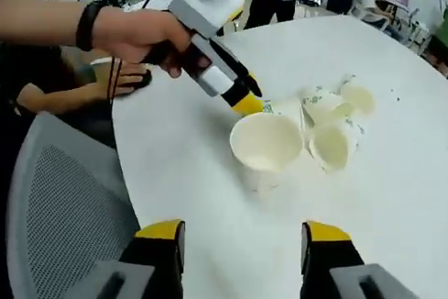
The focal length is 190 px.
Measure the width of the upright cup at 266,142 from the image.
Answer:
7.3 cm
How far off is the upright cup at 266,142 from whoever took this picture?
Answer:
21.3 cm
